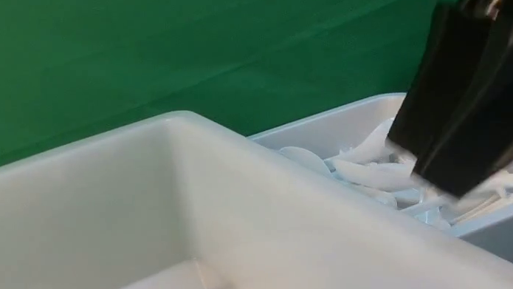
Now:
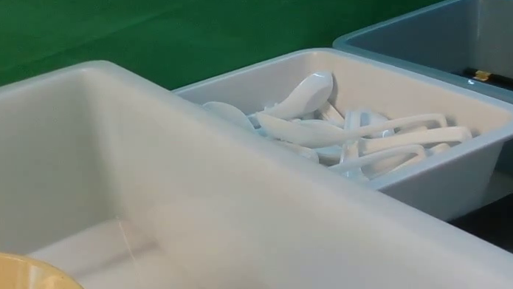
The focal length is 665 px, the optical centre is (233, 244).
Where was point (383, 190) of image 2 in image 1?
[464, 237]
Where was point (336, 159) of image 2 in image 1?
[414, 202]
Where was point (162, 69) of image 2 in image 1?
[240, 116]
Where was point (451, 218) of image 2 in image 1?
out of view
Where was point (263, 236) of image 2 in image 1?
[346, 282]
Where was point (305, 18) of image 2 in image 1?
[380, 64]
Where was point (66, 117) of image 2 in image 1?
[150, 163]
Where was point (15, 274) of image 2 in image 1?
out of view
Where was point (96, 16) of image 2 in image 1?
[179, 68]
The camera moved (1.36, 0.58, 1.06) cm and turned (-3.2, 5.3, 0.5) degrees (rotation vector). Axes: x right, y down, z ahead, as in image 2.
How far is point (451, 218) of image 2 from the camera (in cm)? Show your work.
In image 1: out of view, so can't triangulate
Depth by eye ≈ 57.4 cm
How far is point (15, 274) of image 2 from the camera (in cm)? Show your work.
In image 1: out of view, so can't triangulate
Depth by eye ≈ 38.1 cm
